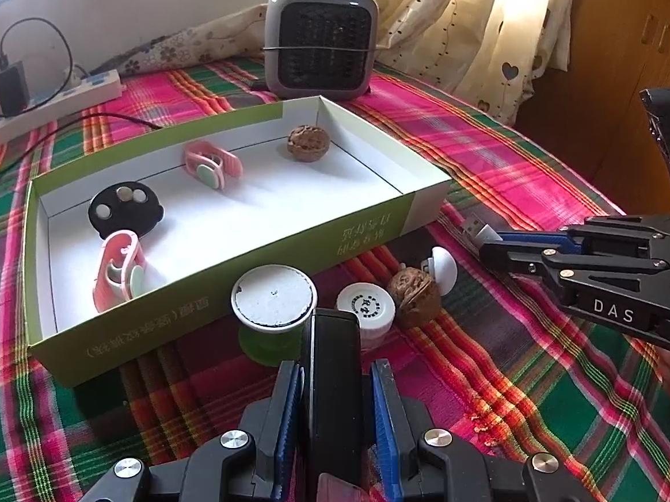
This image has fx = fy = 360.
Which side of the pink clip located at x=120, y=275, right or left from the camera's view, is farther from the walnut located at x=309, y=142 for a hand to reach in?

left

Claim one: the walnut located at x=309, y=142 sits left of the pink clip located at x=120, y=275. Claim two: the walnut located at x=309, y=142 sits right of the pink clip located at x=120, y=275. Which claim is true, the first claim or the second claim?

the second claim

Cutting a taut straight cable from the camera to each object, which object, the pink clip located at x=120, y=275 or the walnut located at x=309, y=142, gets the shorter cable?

the pink clip

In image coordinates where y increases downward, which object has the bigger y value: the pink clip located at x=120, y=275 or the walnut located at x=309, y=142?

the pink clip

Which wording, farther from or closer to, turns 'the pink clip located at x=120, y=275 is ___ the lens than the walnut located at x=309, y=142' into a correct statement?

closer to

